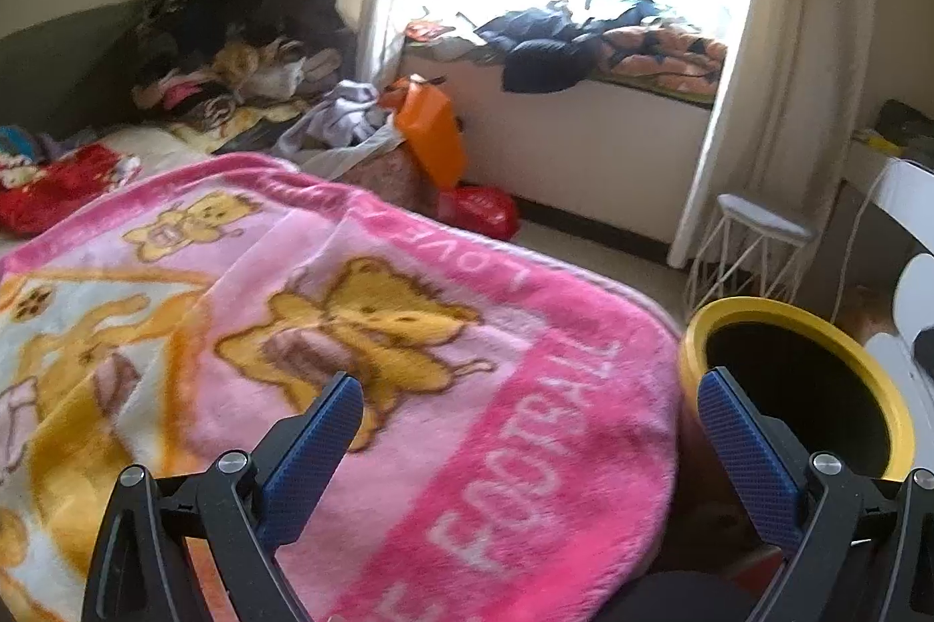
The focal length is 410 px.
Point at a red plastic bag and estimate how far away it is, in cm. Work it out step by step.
Pixel: (478, 209)
Opposite edges: (440, 196), (518, 220)
Size in the image = √((518 - 440)² + (220 - 196)²) = 82 px
Physical size ≈ 32.2 cm
Depth = focal length × physical size / size in the image = 410 × 32.2 / 82 = 161.0 cm
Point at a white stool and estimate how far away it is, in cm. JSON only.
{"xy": [768, 228], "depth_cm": 96.4}
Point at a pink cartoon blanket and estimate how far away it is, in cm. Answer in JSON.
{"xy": [523, 548], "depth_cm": 18.5}
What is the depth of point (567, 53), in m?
1.340
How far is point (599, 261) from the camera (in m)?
1.554
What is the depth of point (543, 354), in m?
0.336
